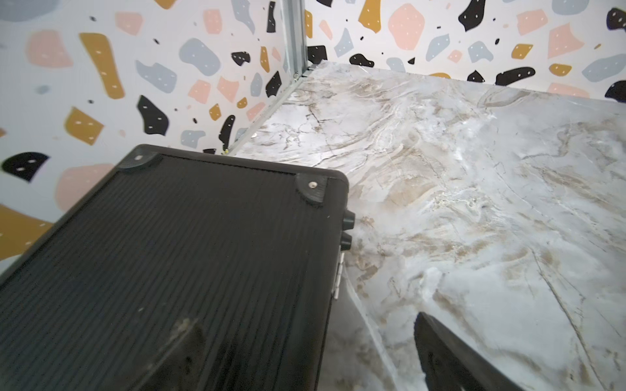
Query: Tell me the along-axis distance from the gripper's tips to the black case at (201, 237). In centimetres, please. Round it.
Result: ~5 cm.
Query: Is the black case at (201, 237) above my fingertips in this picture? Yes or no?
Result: Yes.
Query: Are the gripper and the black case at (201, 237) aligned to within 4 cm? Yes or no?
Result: No.
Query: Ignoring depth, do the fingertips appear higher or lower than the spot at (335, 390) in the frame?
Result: Higher.
